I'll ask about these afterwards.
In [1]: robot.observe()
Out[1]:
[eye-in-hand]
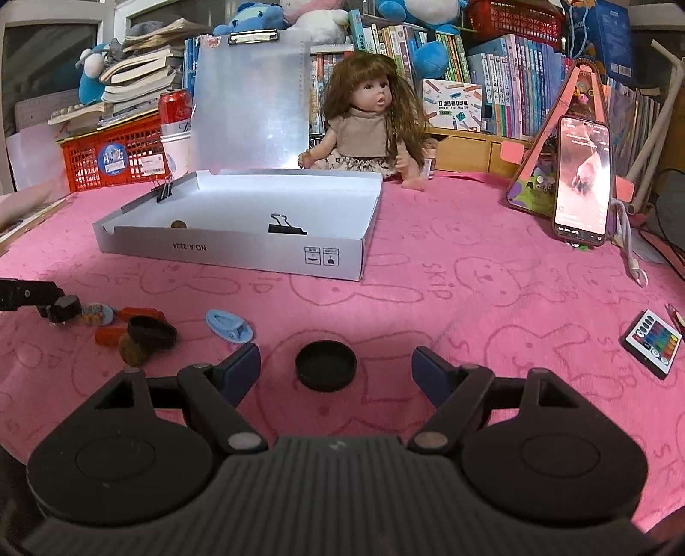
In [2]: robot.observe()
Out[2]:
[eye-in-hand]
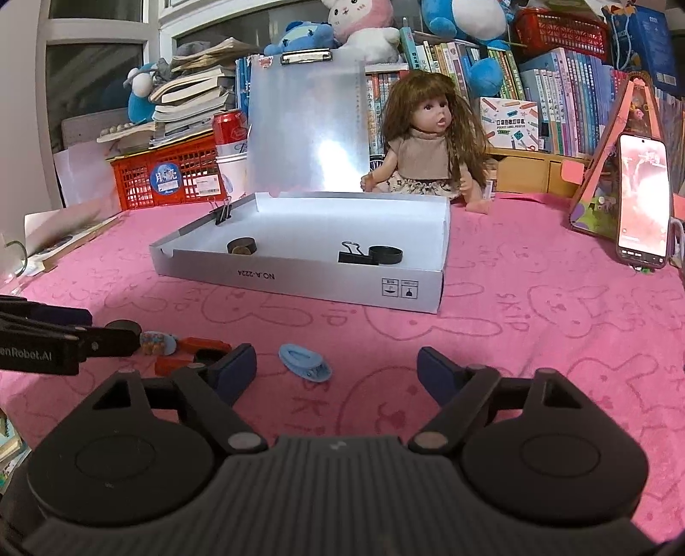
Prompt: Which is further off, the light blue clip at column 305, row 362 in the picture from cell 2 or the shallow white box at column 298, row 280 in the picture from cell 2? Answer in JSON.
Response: {"value": "shallow white box"}

